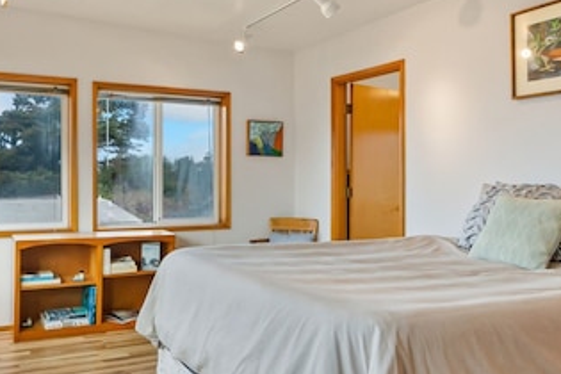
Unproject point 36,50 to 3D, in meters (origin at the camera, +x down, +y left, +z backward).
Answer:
(-1.09, 1.96, -4.02)

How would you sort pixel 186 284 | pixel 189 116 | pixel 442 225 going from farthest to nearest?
pixel 189 116 > pixel 442 225 > pixel 186 284

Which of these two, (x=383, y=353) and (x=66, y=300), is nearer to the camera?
(x=383, y=353)

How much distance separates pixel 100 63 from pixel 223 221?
71.5 inches

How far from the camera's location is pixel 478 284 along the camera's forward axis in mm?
2220

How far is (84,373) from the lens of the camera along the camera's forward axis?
319 centimetres

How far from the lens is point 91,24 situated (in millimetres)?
4264

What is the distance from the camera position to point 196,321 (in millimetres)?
2391

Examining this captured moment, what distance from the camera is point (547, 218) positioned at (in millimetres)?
2765

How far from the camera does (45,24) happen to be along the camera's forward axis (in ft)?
13.3

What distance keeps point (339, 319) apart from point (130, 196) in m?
3.37

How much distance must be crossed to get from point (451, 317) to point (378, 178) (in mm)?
3456

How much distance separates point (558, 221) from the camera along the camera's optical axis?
2.74m

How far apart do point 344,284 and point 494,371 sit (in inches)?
25.3

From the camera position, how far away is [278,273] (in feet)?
7.54

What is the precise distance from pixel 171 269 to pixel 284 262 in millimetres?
632

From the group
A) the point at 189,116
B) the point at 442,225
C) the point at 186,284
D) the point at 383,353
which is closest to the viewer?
the point at 383,353

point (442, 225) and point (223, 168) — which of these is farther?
point (223, 168)

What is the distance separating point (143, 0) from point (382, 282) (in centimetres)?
278

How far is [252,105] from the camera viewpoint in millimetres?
5132

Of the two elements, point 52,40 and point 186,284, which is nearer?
point 186,284

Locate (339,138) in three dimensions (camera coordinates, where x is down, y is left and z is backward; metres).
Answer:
(-0.45, -0.52, -4.90)

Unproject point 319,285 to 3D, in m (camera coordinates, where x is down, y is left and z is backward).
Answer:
(0.38, -0.14, -2.05)
